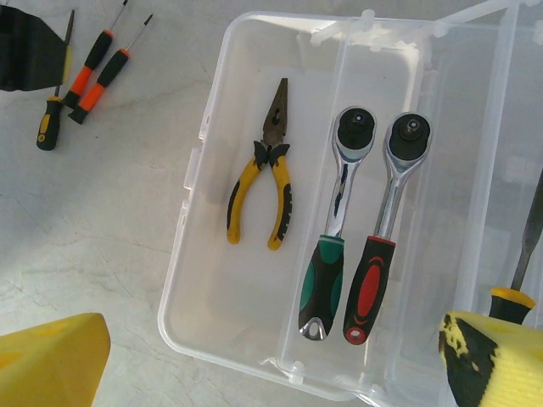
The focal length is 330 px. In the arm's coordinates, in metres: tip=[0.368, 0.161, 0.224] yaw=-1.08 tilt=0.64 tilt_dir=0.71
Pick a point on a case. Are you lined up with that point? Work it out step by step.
Case: pixel (229, 288)
Where the gripper would land if it went straight down: (302, 291)
Error right in the picture ≈ -0.073 m
Error up in the picture ≈ -0.005 m
Picture right, in the arm's axes = (cos(yaw), sin(yaw)) = (cos(-1.08), sin(-1.08)) = (0.471, -0.882)
Picture up, in the arm's axes = (-sin(yaw), cos(yaw)) = (0.882, 0.471)
Move = error right * picture right + error up * picture up = -0.073 * (0.471, -0.882) + (-0.005) * (0.882, 0.471) = (-0.039, 0.062) m
New position = tip + move = (0.368, 0.161) + (-0.039, 0.062) = (0.329, 0.223) m
Distance to move = sqrt((-0.039)^2 + 0.062^2) = 0.073 m
Lined up (within 0.02 m)? 0.073 >= 0.02, so no
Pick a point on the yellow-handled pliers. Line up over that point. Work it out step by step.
Yellow-handled pliers: pixel (255, 172)
Where the gripper would land if it went straight down: (302, 291)
Error right in the picture ≈ -0.046 m
Error up in the picture ≈ 0.099 m
Picture right, in the arm's axes = (cos(yaw), sin(yaw)) = (cos(-1.08), sin(-1.08)) = (0.471, -0.882)
Picture up, in the arm's axes = (-sin(yaw), cos(yaw)) = (0.882, 0.471)
Move = error right * picture right + error up * picture up = -0.046 * (0.471, -0.882) + 0.099 * (0.882, 0.471) = (0.066, 0.087) m
New position = tip + move = (0.368, 0.161) + (0.066, 0.087) = (0.434, 0.248) m
Distance to move = sqrt(0.066^2 + 0.087^2) = 0.109 m
Lined up already (within 0.02 m)? 0.109 >= 0.02, so no
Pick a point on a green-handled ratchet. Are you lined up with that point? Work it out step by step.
Green-handled ratchet: pixel (327, 254)
Where the gripper would land if it went straight down: (302, 291)
Error right in the picture ≈ 0.016 m
Error up in the picture ≈ 0.023 m
Picture right, in the arm's axes = (cos(yaw), sin(yaw)) = (cos(-1.08), sin(-1.08)) = (0.471, -0.882)
Picture up, in the arm's axes = (-sin(yaw), cos(yaw)) = (0.882, 0.471)
Move = error right * picture right + error up * picture up = 0.016 * (0.471, -0.882) + 0.023 * (0.882, 0.471) = (0.028, -0.003) m
New position = tip + move = (0.368, 0.161) + (0.028, -0.003) = (0.396, 0.158) m
Distance to move = sqrt(0.028^2 + (-0.003)^2) = 0.028 m
Lined up (within 0.02 m)? 0.028 >= 0.02, so no
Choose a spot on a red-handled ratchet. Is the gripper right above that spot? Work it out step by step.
Red-handled ratchet: pixel (373, 263)
Where the gripper would land if it went straight down: (302, 291)
Error right in the picture ≈ 0.043 m
Error up in the picture ≈ 0.018 m
Picture right, in the arm's axes = (cos(yaw), sin(yaw)) = (cos(-1.08), sin(-1.08)) = (0.471, -0.882)
Picture up, in the arm's axes = (-sin(yaw), cos(yaw)) = (0.882, 0.471)
Move = error right * picture right + error up * picture up = 0.043 * (0.471, -0.882) + 0.018 * (0.882, 0.471) = (0.036, -0.029) m
New position = tip + move = (0.368, 0.161) + (0.036, -0.029) = (0.404, 0.132) m
Distance to move = sqrt(0.036^2 + (-0.029)^2) = 0.046 m
Lined up (within 0.02 m)? 0.046 >= 0.02, so no
